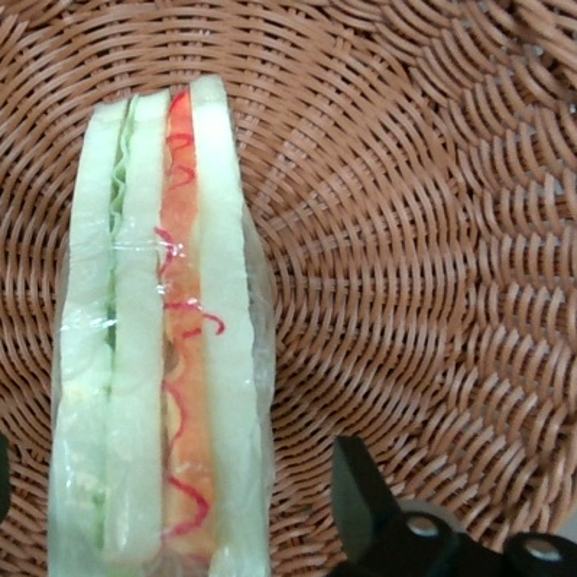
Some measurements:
Is the gap between the fingertips and the basket at (444, 201) smaller than 10 inches? Reply YES or NO.
YES
Needed: the hand-frame displacement taking the fingertips to the sandwich at (162, 346). Use inches. Leave out the unit. Use signs: + is right and down and forward.
(+0.0, -1.5, -0.8)
